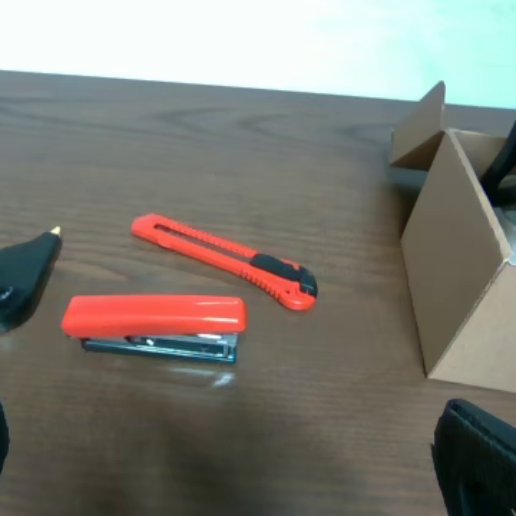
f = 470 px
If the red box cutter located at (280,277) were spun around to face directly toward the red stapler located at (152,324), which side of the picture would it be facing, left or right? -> Left
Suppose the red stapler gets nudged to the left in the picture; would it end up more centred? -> No
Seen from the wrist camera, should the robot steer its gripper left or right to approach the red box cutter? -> Right
